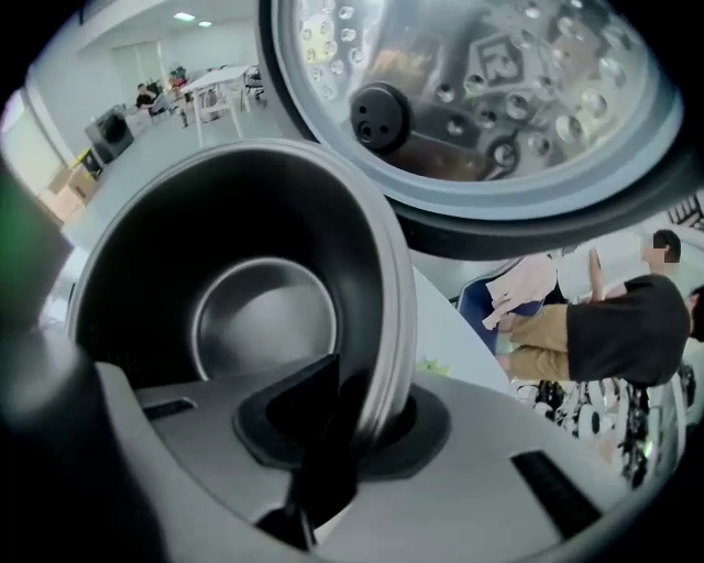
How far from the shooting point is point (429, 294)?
395 millimetres

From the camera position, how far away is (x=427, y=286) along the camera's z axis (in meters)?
0.402

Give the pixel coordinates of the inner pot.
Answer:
(259,318)

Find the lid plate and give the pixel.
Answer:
(484, 98)

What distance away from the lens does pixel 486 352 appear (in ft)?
1.205
